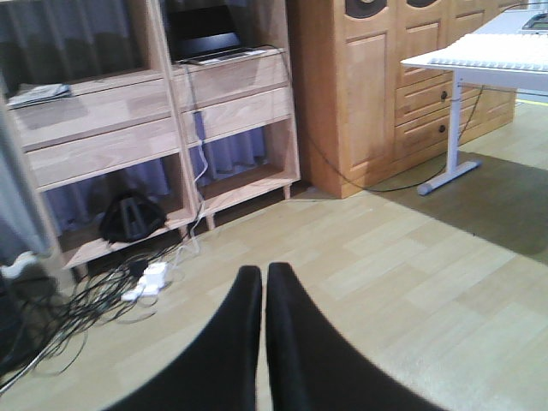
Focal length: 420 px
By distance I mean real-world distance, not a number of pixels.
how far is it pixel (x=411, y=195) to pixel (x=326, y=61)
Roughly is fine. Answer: 0.8 m.
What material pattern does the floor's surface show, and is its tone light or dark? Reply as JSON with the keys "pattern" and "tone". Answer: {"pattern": "wood planks", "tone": "light"}
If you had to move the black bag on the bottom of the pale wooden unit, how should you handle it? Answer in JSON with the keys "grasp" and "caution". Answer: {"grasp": "grip a strap or a fold of the fabric firmly and lift slowly", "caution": "keep clear of the nearby cables and be ready for the soft bag to sag or shift"}
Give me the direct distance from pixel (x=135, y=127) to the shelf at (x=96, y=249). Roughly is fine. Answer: 0.5 m.
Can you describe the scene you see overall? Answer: I see an indoor room with a light, wood-look floor, and wooden furniture standing along the far side. A pale wooden unit holds a few items, with a tangle of cables on the floor in front of it, and a white table stands on the right. Dark parts that look like my gripper reach up from the bottom edge of the view.
